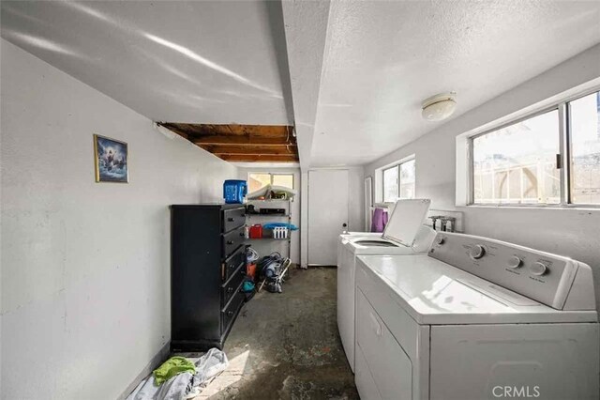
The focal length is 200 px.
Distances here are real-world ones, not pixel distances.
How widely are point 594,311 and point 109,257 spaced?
7.70 ft

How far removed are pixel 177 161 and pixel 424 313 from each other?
2283mm

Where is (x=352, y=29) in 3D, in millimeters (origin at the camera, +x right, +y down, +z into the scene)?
(209, -683, 807)

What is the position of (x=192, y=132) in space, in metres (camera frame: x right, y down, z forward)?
(-1.15, -0.72, 2.16)

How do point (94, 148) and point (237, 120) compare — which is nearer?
point (94, 148)

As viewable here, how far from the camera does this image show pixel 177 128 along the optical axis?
1.98 metres

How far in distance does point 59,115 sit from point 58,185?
1.16 feet

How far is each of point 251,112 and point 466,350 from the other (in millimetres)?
1734

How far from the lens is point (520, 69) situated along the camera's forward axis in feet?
3.47

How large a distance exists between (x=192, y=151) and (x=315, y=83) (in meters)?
1.89

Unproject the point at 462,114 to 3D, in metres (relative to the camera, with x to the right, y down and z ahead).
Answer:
(1.31, -0.69, 1.62)

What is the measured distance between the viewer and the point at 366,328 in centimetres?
125

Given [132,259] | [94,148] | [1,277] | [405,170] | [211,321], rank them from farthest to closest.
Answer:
[405,170], [211,321], [132,259], [94,148], [1,277]

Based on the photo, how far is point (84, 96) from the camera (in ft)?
3.73

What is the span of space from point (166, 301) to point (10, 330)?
1.10 meters

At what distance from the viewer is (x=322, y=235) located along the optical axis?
13.7ft

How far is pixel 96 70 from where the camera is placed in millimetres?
1027

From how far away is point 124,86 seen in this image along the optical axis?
3.87ft

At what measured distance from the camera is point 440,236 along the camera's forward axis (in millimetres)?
1444

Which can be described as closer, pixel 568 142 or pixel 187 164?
pixel 568 142

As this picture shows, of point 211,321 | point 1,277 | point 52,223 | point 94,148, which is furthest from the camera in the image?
point 211,321

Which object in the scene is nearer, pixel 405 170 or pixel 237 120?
pixel 237 120

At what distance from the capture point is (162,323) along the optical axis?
180cm
